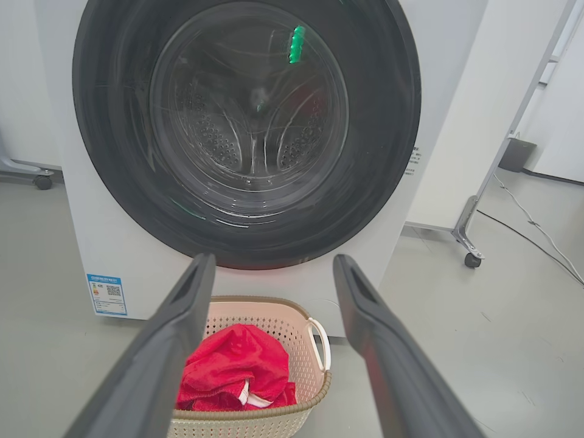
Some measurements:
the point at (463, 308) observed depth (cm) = 81.4
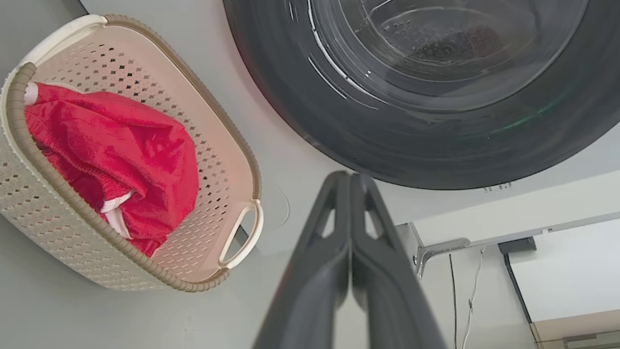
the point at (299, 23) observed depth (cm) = 39.6
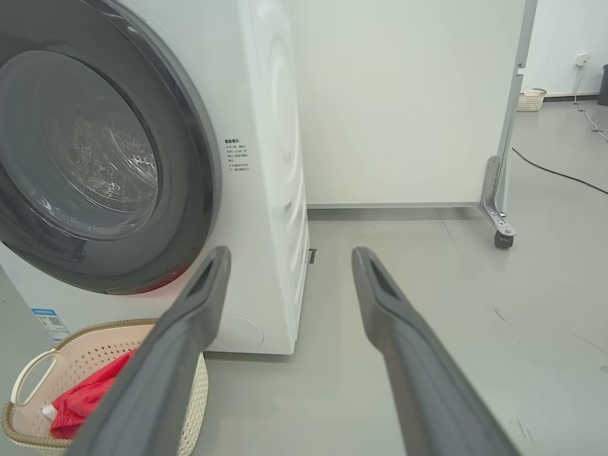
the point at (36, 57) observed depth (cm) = 34.2
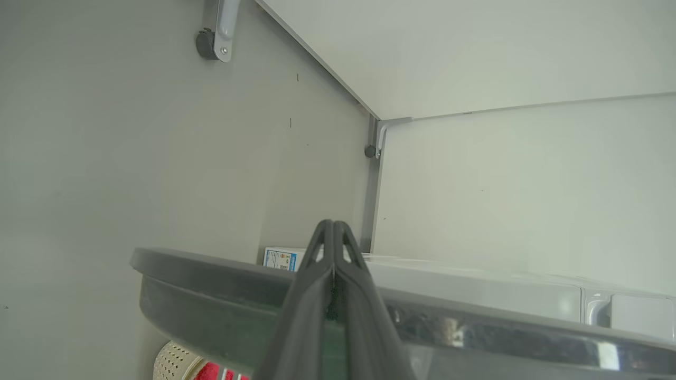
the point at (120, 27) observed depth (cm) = 39.1
